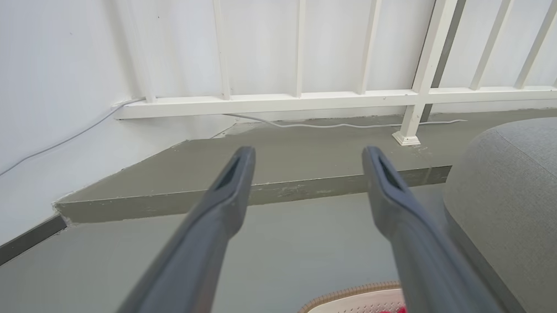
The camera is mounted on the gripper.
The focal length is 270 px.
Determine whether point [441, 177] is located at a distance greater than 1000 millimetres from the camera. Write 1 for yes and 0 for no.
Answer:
0
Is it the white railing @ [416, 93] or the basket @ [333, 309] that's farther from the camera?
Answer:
The white railing.
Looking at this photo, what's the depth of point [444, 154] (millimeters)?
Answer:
841 millimetres.
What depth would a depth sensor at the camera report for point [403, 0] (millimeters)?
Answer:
849 millimetres.
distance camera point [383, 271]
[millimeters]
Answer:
605 millimetres.
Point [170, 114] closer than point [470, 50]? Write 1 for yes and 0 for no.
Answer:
1
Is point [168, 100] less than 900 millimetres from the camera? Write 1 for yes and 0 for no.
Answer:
1
